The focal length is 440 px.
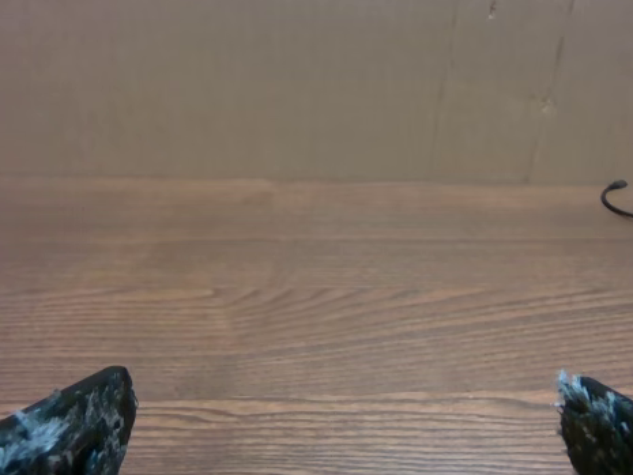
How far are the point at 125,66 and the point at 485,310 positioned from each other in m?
0.499

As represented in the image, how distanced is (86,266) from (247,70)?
29.4cm

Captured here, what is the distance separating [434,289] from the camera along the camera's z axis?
40.2cm

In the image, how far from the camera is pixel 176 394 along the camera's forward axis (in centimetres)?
30.5

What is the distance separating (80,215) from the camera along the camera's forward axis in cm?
53.0

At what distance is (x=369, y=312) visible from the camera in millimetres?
375

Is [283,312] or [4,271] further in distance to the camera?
[4,271]

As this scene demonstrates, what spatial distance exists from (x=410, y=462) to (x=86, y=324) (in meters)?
0.270

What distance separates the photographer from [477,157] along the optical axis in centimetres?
60.7

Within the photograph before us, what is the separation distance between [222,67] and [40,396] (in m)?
0.406

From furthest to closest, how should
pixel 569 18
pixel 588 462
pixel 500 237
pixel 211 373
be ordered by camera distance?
1. pixel 569 18
2. pixel 500 237
3. pixel 211 373
4. pixel 588 462

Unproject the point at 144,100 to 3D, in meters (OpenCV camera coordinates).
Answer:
(-0.214, -0.173, 0.576)

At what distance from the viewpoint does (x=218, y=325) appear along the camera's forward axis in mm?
362

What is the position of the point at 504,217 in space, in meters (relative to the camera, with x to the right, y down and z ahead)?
(0.232, -0.025, 0.528)

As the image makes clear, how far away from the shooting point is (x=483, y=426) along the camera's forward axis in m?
0.275

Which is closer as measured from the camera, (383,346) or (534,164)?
(383,346)

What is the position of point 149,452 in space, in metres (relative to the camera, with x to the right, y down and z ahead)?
(-0.098, 0.127, 0.268)

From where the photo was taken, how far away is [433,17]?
20.51 inches

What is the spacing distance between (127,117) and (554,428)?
1.891 ft

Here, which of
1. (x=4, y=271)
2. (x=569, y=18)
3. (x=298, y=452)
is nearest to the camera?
(x=298, y=452)

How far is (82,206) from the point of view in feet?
1.806

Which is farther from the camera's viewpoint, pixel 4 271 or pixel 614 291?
pixel 4 271

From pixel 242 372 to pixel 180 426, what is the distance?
54 mm
